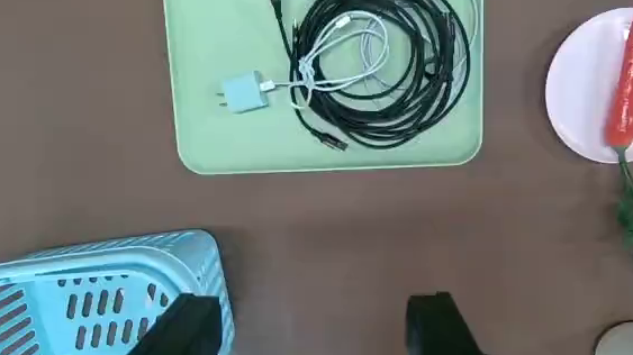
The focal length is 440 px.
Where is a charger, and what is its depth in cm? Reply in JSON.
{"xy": [245, 93], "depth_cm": 52.8}
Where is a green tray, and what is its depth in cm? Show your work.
Location: (207, 3)
Edges: (169, 64), (483, 51)
Apparent size = sqrt((483 - 169)**2 + (64 - 51)**2) = 314 px
Real size ~ 38.3 cm
Distance = focal length * real size / apparent size = 440 * 38.3 / 314 = 53.7 cm
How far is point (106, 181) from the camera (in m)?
0.56
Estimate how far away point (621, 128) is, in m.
0.52
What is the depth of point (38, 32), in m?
0.53
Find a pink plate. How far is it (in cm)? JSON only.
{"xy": [577, 106], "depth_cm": 53.2}
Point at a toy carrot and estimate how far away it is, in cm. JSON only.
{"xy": [627, 76], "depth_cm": 51.1}
